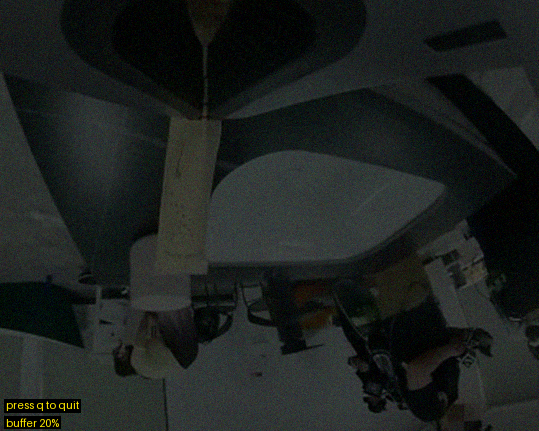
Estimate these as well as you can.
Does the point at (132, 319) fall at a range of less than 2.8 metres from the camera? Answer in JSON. {"value": true}
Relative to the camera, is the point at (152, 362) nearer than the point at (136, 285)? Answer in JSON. {"value": false}
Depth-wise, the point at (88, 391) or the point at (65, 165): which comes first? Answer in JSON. {"value": "point at (65, 165)"}
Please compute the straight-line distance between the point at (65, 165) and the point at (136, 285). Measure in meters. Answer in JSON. {"value_m": 0.17}
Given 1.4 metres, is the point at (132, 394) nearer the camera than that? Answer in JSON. {"value": false}
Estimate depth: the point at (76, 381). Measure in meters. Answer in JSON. {"value_m": 1.88}
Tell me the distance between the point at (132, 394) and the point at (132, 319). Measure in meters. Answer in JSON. {"value_m": 1.02}
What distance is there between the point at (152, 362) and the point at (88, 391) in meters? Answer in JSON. {"value_m": 1.45}
